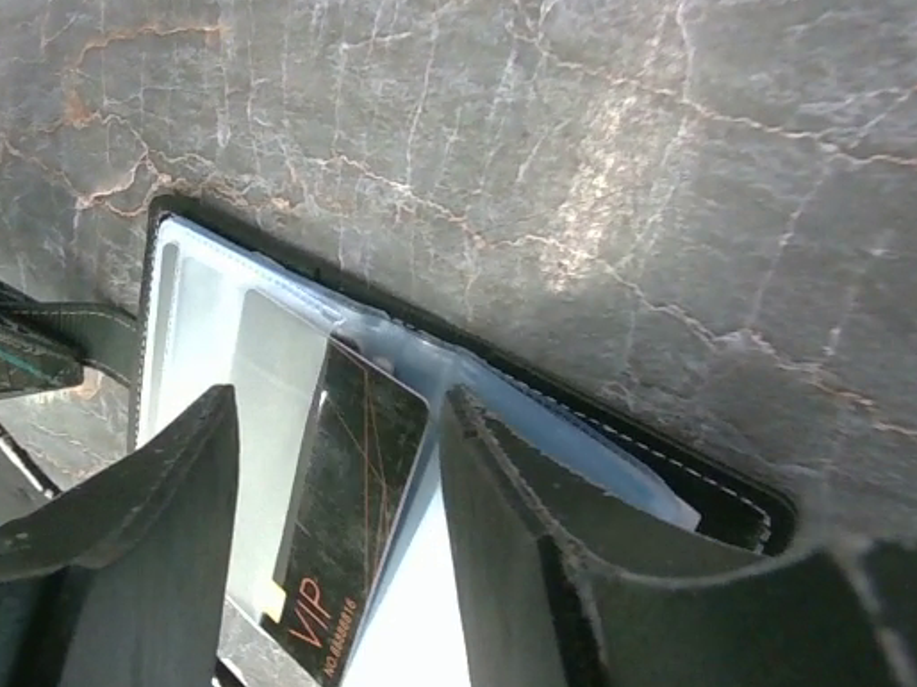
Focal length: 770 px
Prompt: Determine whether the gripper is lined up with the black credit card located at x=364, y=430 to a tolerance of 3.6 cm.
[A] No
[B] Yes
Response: B

